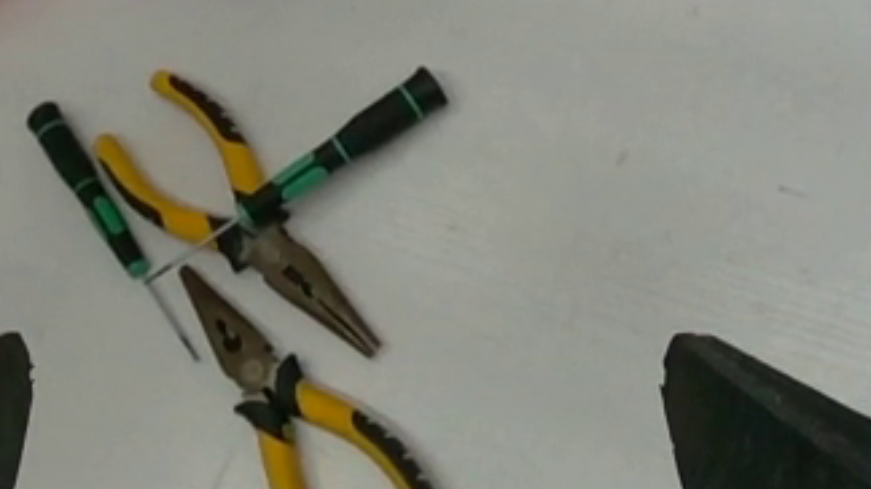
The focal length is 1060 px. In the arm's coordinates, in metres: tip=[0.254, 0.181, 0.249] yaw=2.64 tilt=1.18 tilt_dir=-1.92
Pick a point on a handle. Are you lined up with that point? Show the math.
Handle: at (399, 111)
Where the gripper would land if it went straight down: (600, 467)
Offset right in the picture ≈ -0.067 m
Offset up in the picture ≈ 0.141 m
Picture right, in the arm's axes = (cos(yaw), sin(yaw)) = (cos(2.64), sin(2.64)) = (-0.877, 0.481)
Picture up, in the arm's axes = (-sin(yaw), cos(yaw)) = (-0.481, -0.877)
Move = offset right × picture right + offset up × picture up = -0.067 × (-0.877, 0.481) + 0.141 × (-0.481, -0.877) = (-0.009, -0.156) m
Target = tip + move = (0.254, 0.181) + (-0.009, -0.156) = (0.245, 0.025) m
Length of the move = √((-0.009)² + (-0.156)²) = 0.156 m
Lined up (within 0.02 m)? 0.156 ≥ 0.02, so no
